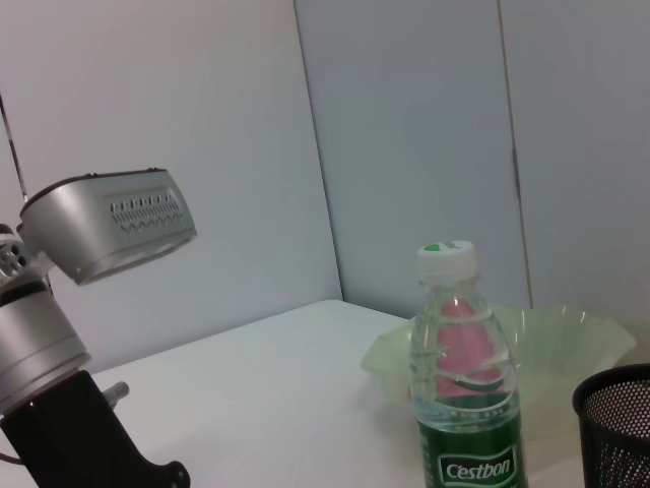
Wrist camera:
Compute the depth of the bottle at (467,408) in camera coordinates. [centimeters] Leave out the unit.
33.8

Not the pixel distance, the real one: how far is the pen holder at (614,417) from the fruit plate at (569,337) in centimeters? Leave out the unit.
24.6

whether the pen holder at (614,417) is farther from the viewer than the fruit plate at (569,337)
No

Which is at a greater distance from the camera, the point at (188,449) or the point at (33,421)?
point at (188,449)

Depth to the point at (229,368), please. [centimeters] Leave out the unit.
74.3

